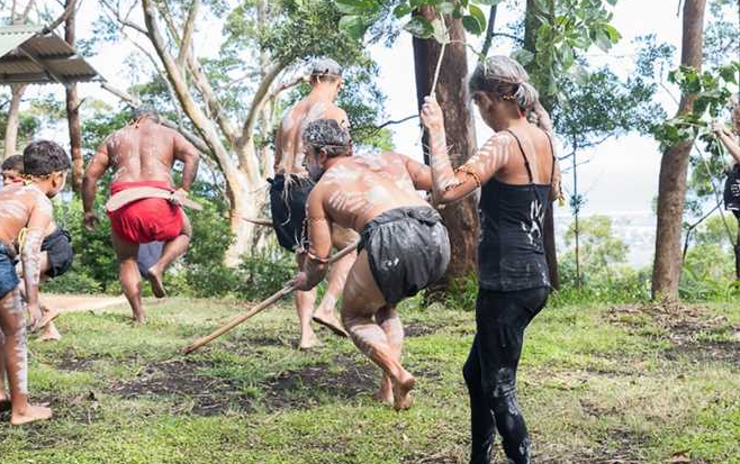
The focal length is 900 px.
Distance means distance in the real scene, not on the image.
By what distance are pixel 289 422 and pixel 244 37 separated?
71.6 ft

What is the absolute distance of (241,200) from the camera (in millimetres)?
21163

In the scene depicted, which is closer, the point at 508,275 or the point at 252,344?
the point at 508,275

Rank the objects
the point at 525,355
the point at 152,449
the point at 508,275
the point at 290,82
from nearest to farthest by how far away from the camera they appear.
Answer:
the point at 508,275, the point at 152,449, the point at 525,355, the point at 290,82

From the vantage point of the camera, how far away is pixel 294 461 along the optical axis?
4.02 meters

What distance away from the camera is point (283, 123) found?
6.43 m

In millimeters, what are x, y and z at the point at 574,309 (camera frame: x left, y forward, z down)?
(-2012, 8912, 765)

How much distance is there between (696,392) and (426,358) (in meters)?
1.86

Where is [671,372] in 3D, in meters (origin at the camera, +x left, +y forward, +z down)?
(-1.94, 5.81, 0.90)

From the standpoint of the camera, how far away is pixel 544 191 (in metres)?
3.34

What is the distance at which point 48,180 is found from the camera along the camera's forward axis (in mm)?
4684

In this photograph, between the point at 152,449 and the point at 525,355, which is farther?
the point at 525,355

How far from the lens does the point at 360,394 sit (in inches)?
205

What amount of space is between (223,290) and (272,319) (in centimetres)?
326

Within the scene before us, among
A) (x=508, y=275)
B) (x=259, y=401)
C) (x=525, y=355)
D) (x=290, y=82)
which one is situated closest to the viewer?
(x=508, y=275)

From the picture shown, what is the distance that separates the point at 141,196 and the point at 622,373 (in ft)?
12.7

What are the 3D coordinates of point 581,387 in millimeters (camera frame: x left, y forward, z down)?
(-1265, 5400, 926)

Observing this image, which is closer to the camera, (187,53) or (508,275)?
(508,275)

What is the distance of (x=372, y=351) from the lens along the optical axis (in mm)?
4363

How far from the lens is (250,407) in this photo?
502 centimetres

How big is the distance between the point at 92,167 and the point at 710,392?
4936 millimetres

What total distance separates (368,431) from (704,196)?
18.6 metres

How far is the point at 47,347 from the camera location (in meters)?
6.71
